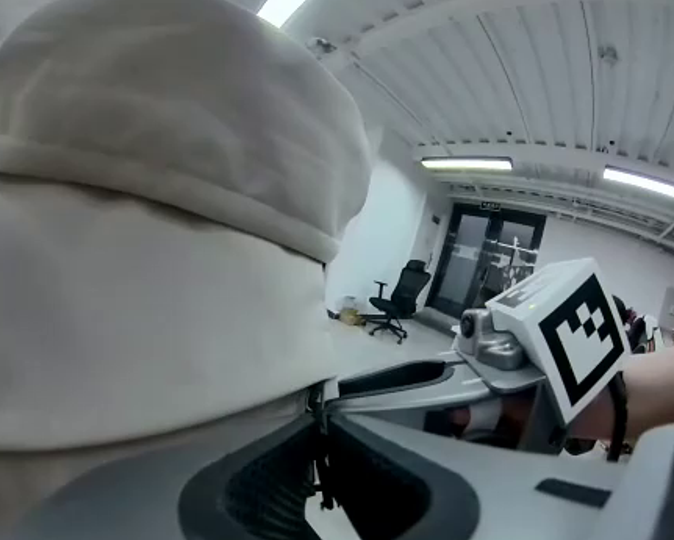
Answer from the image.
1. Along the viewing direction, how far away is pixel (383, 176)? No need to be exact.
333 cm.
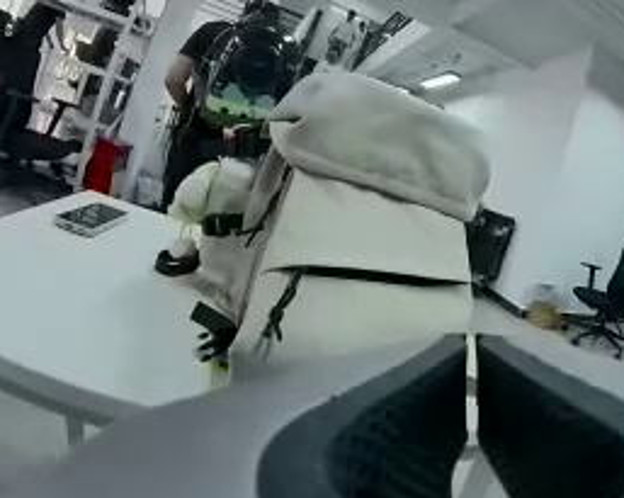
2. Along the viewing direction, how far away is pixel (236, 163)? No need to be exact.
51 cm.
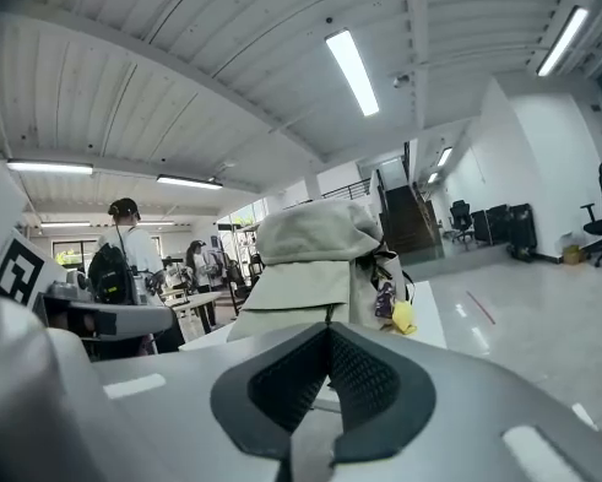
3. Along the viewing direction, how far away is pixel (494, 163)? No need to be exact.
196 cm.
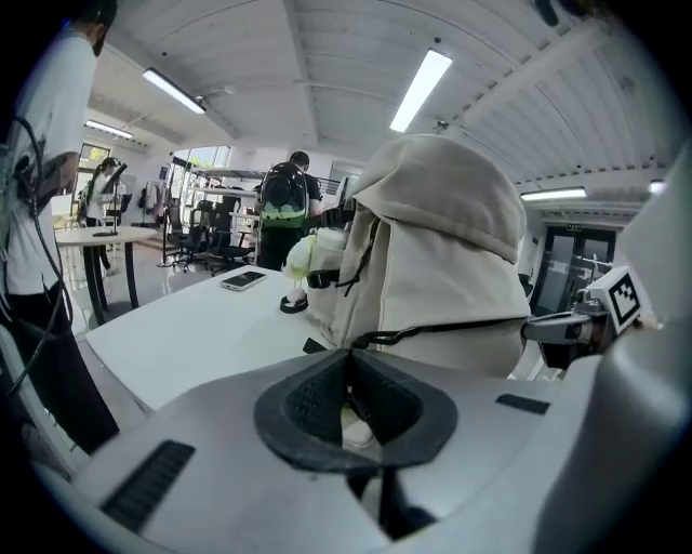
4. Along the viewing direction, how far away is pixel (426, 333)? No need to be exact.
12 cm.
